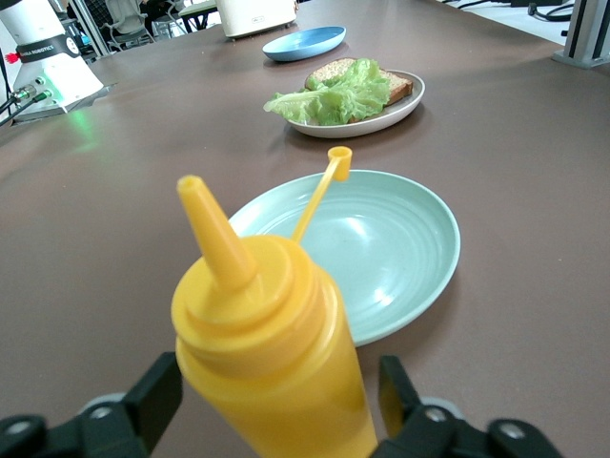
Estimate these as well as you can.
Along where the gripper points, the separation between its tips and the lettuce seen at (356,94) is 35.4 centimeters.
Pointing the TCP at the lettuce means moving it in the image up.
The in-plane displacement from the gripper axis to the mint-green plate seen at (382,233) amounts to 7.6 centimeters to the right and 4.0 centimeters up.
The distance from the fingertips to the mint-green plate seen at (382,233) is 17.5 centimeters.
